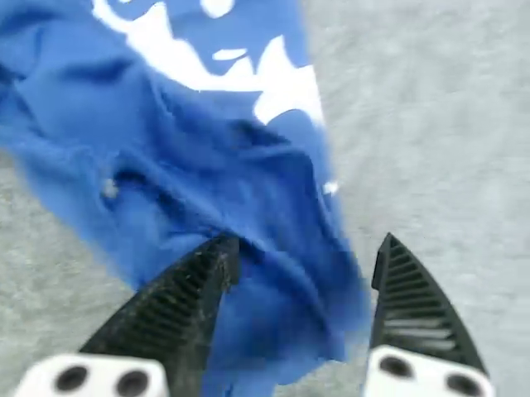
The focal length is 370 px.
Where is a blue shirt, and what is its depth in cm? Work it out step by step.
Position in the image: (207, 165)
Edge pixels: (59, 216), (328, 151)
Span in pixels = √((328 - 59)² + (216 - 151)²) = 277 px
Physical span ≈ 11.8 cm
Distance = focal length · physical span / span in pixels = 370 · 11.8 / 277 = 15.8 cm
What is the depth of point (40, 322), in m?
0.163
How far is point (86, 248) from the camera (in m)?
0.159
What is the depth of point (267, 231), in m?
0.164
